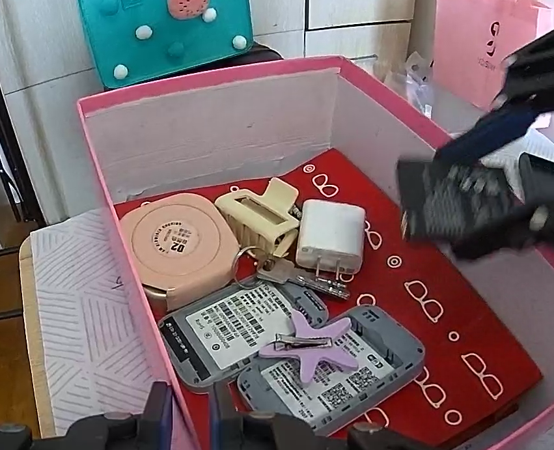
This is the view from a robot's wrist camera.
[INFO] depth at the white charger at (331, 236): 317 millimetres
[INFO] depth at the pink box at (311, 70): 365 millimetres
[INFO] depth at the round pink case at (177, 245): 303 millimetres
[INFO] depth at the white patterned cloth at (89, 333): 277 millimetres
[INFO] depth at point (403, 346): 261 millimetres
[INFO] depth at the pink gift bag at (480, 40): 966 millimetres
